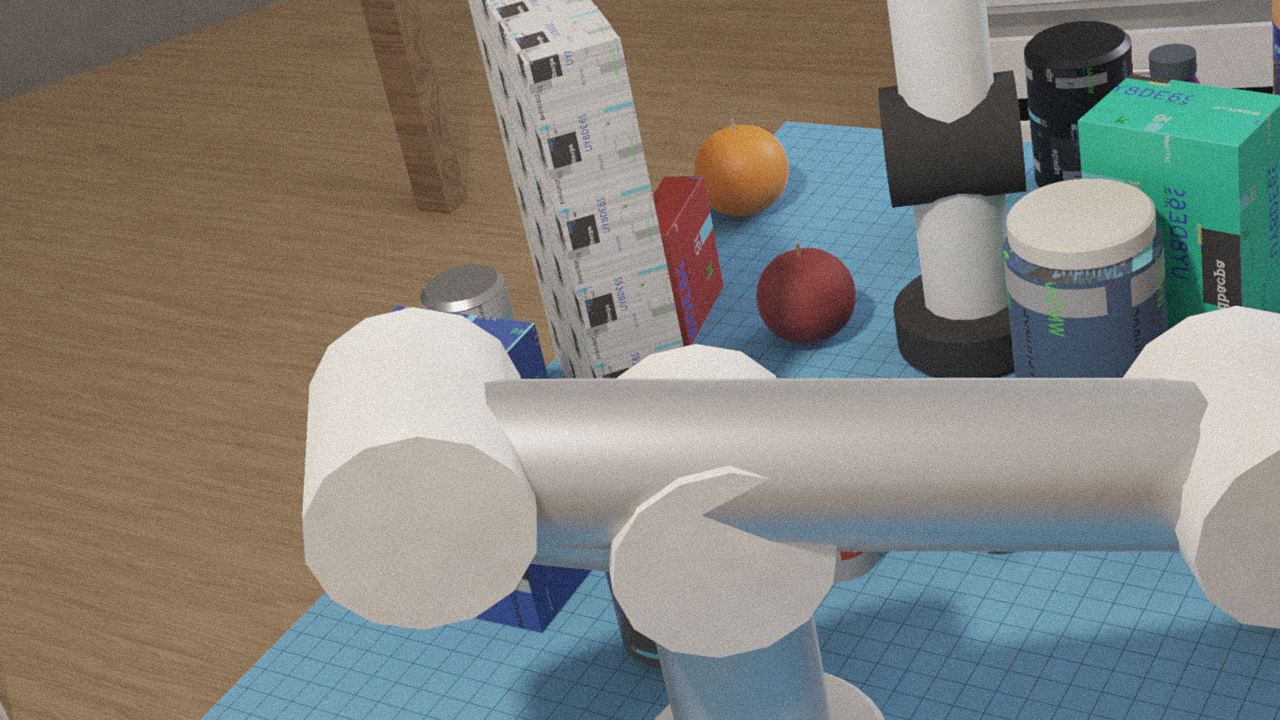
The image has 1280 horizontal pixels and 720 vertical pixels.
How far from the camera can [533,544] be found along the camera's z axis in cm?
80.4

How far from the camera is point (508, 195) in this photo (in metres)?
3.426

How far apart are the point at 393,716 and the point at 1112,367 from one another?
0.445 m

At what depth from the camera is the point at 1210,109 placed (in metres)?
1.109

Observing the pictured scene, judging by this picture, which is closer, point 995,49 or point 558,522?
point 558,522

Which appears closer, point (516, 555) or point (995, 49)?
point (516, 555)

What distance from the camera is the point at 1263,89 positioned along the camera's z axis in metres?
3.096

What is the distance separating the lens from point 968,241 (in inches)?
47.37

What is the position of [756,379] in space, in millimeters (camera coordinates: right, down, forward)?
(50, 8, 838)

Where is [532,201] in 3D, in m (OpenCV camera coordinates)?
(-0.066, -0.097, 1.200)

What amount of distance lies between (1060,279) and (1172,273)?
10.4cm

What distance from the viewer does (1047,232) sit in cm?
108.5

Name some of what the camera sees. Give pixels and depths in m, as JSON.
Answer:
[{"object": "jar", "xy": [1083, 279], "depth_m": 1.072}]

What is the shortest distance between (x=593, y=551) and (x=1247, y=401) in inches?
10.91

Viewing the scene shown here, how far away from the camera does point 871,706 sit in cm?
95.7

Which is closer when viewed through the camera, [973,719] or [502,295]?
[973,719]

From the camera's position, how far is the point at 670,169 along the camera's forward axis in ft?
11.138

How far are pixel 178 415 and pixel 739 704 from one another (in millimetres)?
2248
